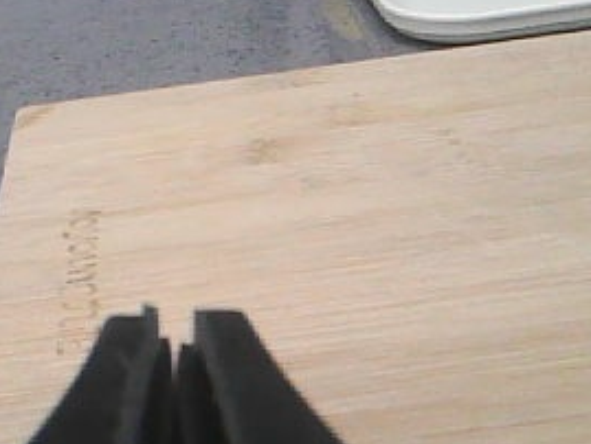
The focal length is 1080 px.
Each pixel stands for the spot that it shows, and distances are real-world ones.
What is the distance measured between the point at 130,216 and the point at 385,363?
92 mm

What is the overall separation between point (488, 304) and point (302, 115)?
0.116 metres

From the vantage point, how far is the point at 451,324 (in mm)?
238

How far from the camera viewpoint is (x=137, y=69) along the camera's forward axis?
0.433 metres

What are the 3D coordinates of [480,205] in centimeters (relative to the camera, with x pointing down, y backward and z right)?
(-0.4, -28.3, 4.6)

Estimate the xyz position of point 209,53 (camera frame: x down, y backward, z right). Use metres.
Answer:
(-0.069, -0.441, -0.035)

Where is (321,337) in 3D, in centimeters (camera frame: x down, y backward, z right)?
(2.4, -23.6, 0.5)

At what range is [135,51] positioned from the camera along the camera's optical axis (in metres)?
0.451

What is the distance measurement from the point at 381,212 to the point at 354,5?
21.8 centimetres

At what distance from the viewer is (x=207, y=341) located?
10.4 centimetres

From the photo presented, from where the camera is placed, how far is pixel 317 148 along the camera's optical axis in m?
0.318

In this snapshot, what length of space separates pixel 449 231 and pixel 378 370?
0.059m

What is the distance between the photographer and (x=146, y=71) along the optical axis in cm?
42.9

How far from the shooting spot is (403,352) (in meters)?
0.230

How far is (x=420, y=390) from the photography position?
22.0cm

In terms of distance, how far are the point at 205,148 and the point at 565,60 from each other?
0.127 meters

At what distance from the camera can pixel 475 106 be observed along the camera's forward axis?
1.108 feet

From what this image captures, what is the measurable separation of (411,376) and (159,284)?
6.7 cm
